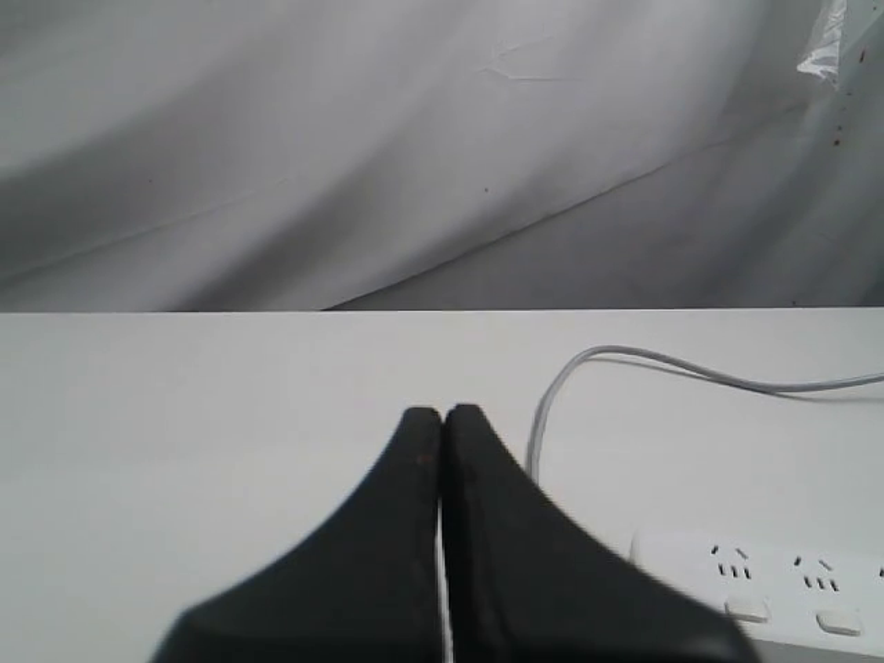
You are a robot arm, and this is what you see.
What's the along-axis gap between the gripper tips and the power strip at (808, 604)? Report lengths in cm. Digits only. 15.7
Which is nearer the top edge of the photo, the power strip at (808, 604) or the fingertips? the fingertips
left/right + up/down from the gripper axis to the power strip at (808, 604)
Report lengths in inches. 6.9 to the right, then 7.1 down
